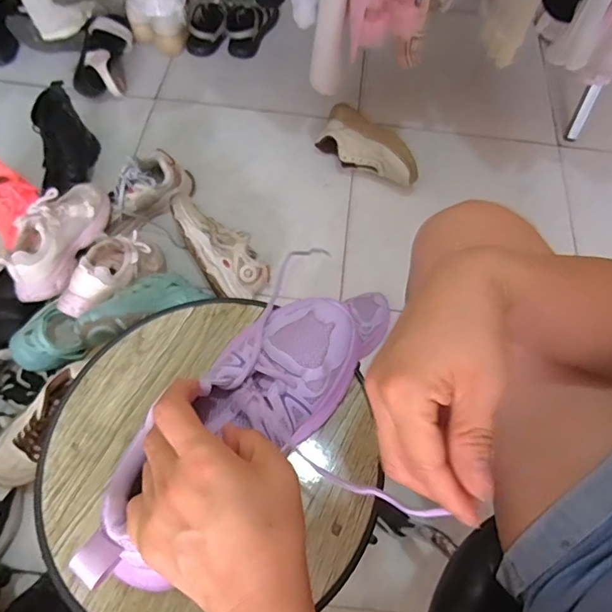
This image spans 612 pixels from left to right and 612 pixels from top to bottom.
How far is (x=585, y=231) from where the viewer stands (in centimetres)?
101.6

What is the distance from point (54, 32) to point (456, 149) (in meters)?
0.842

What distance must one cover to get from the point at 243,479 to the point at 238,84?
3.885ft

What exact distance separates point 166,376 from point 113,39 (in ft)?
3.446

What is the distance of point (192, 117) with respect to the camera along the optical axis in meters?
1.036

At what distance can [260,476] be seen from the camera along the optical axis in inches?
10.52

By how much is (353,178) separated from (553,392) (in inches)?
29.16

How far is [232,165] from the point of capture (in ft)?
3.291

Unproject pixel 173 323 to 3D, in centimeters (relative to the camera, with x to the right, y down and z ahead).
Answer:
(-12.3, 1.6, 44.6)

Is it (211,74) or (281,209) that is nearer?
(281,209)

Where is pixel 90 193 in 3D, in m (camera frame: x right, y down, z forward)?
(-0.389, -0.205, 0.860)

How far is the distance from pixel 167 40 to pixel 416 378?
1196 mm

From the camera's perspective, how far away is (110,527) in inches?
11.26

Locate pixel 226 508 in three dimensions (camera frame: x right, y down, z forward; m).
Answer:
(-0.041, 0.105, 0.248)

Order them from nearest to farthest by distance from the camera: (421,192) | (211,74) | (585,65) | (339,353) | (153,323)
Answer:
(339,353) → (153,323) → (585,65) → (421,192) → (211,74)

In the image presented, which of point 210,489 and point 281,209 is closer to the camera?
point 210,489

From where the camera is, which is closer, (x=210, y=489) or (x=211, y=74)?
(x=210, y=489)

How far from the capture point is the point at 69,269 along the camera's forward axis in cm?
80.6

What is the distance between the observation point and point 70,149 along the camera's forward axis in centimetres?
93.8

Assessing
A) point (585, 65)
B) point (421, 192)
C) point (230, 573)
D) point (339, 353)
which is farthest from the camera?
point (421, 192)

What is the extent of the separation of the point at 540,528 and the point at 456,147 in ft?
2.754

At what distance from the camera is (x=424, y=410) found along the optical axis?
0.229 metres

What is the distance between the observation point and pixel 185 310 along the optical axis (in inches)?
17.76
